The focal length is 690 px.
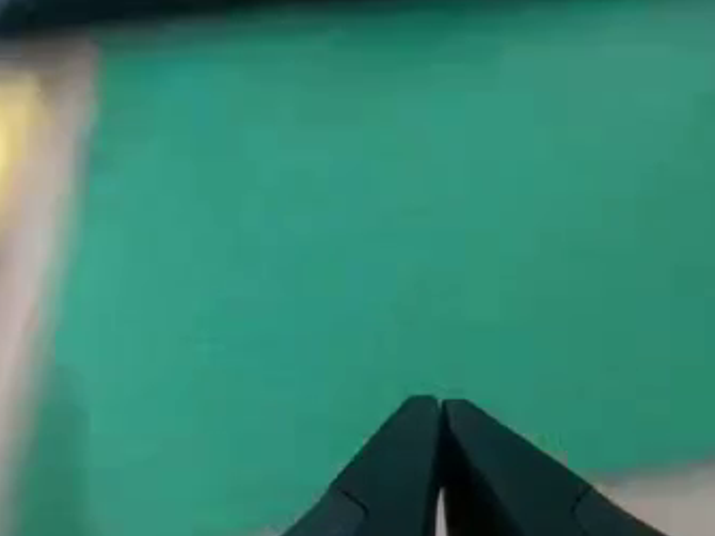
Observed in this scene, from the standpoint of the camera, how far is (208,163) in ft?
0.875

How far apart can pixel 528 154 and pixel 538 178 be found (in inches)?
0.54

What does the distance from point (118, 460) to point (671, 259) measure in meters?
0.170

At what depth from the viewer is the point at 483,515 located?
7.6 centimetres

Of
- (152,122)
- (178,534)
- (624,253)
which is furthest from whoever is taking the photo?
(152,122)

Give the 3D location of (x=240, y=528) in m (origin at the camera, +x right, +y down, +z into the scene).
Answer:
(-0.028, 0.061, 0.159)

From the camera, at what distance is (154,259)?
230mm

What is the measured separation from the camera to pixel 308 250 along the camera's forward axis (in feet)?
0.744

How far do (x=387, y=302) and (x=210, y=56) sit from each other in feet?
0.582

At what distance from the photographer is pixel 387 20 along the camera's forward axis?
34.1 cm

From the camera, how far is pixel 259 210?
24.4 cm

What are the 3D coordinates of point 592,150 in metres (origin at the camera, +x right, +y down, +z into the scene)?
(0.086, -0.043, 0.254)

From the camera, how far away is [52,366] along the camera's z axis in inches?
7.86

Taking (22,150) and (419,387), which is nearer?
(419,387)

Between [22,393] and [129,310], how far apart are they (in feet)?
0.126

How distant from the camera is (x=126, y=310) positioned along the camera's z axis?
0.701 feet

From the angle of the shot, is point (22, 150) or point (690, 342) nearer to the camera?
point (690, 342)

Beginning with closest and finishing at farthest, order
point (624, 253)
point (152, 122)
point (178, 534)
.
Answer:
point (178, 534) < point (624, 253) < point (152, 122)

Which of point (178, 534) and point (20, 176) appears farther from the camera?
point (20, 176)

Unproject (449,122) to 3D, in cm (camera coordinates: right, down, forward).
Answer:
(3.6, -5.6, 27.4)

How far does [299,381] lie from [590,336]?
8.2 centimetres

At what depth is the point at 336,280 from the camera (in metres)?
0.216

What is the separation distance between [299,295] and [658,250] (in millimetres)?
113
